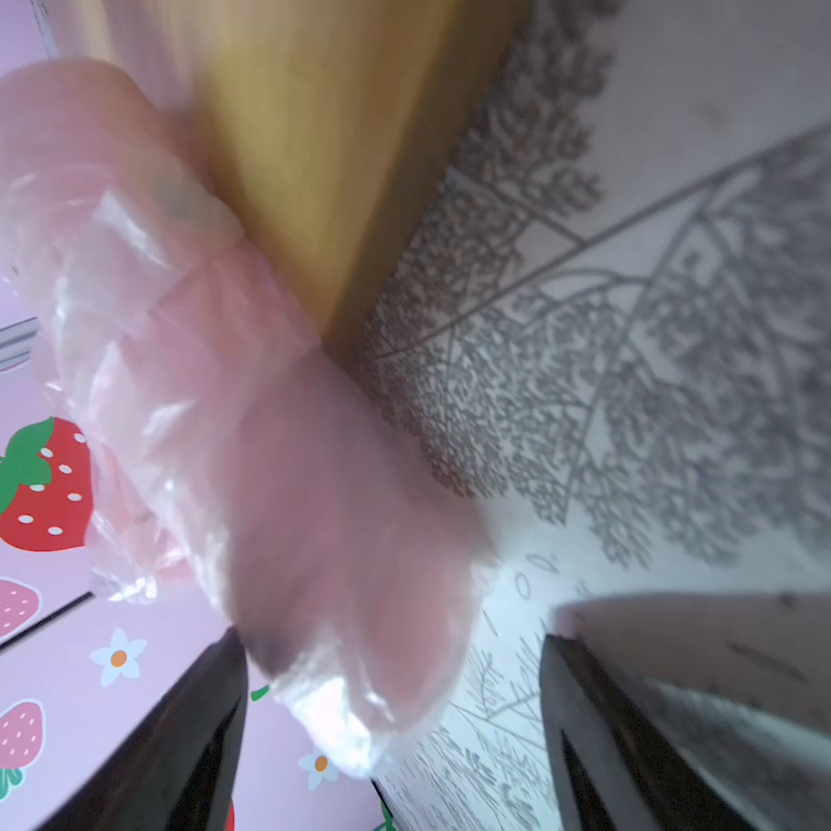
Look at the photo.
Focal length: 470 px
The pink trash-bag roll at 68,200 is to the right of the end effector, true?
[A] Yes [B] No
B

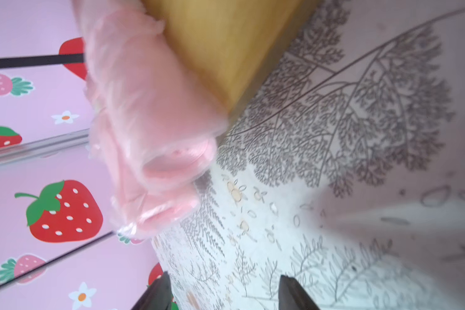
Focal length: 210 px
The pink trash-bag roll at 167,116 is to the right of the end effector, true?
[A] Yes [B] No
B

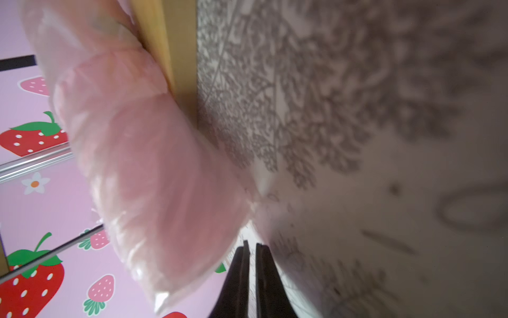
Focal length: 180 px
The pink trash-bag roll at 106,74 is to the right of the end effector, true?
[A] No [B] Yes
A

